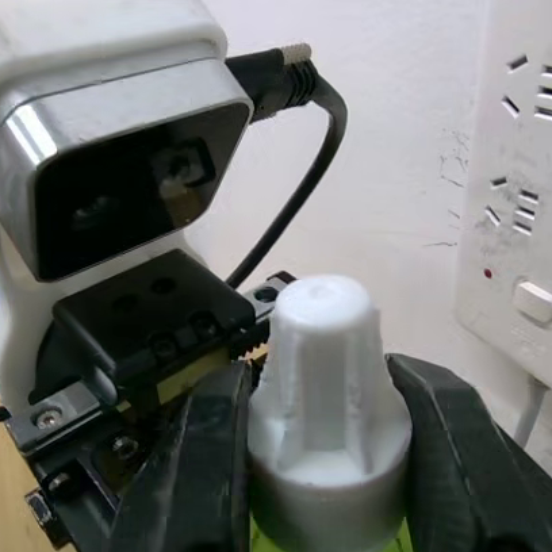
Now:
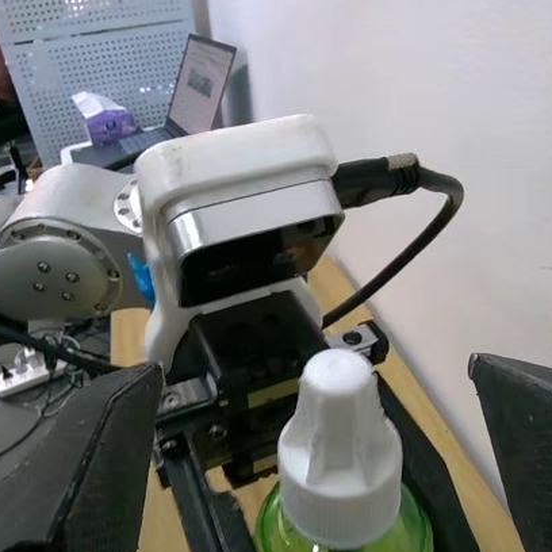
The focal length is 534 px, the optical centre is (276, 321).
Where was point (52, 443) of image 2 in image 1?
on the gripper
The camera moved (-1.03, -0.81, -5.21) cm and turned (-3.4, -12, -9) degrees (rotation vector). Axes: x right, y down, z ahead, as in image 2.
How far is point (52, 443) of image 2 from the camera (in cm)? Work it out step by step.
In image 1: it moves with the camera, so can't triangulate
Depth ≈ 7.1 cm
